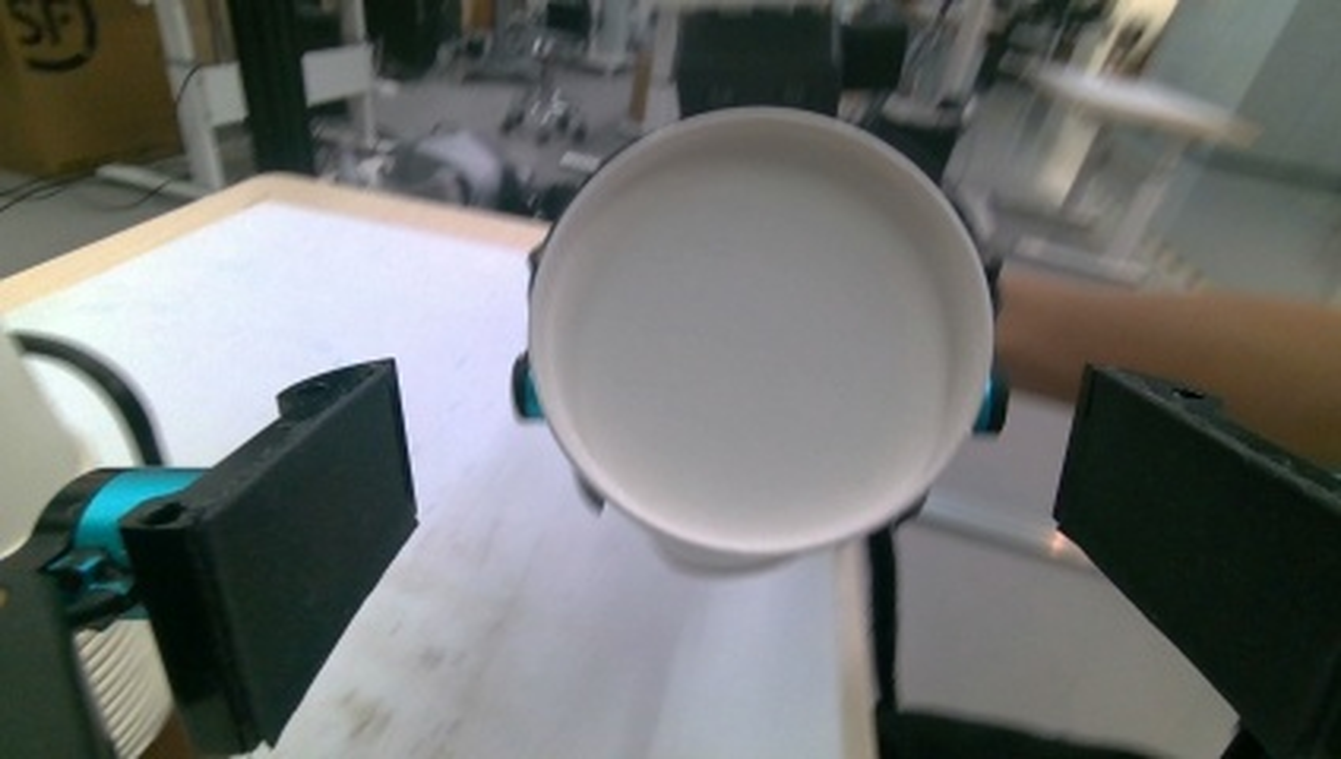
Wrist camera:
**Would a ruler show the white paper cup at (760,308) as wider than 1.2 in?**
Yes.

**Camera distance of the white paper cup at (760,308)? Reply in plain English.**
From where the picture was taken, the white paper cup at (760,308) is about 9.4 cm away.

